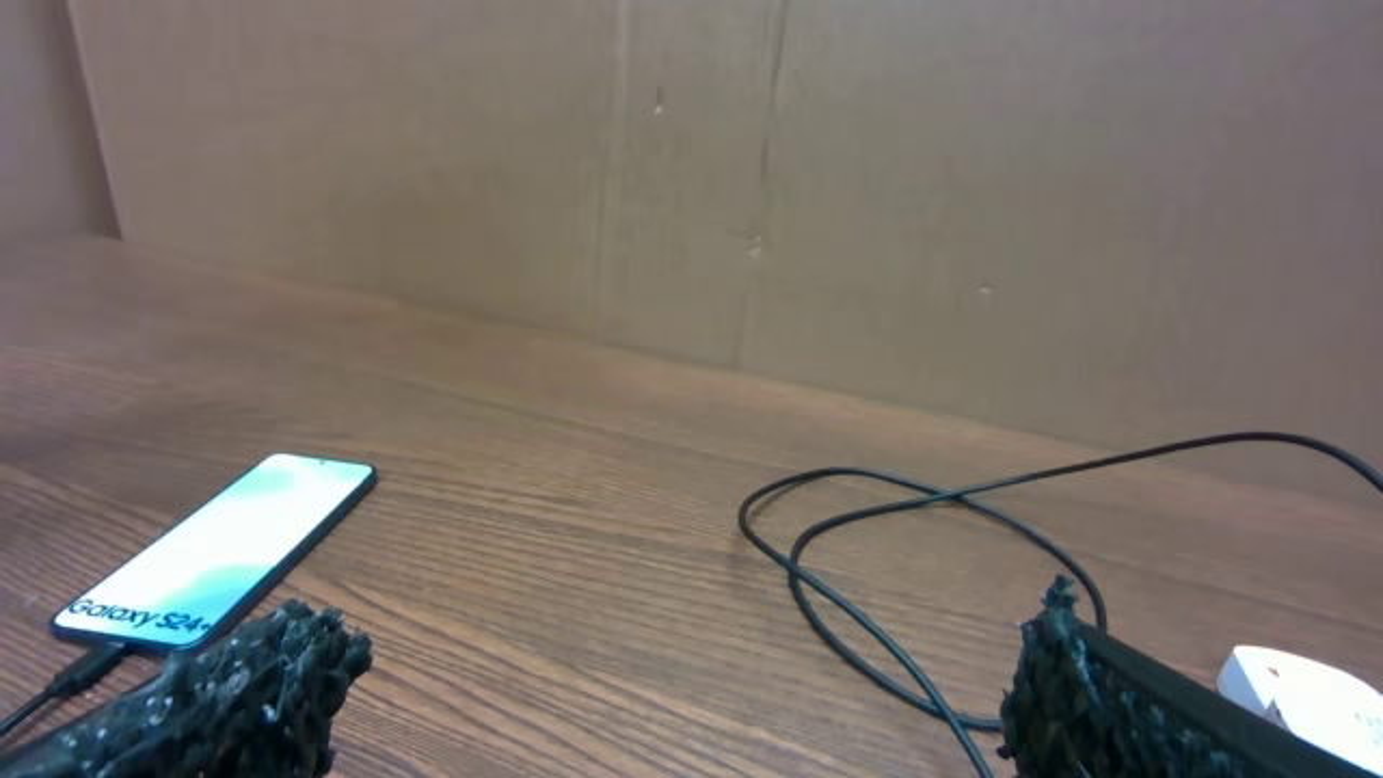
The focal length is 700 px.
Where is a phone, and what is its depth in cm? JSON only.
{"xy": [165, 604], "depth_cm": 33.0}
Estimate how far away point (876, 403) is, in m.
0.623
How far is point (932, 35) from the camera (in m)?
0.519
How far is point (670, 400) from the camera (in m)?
0.595
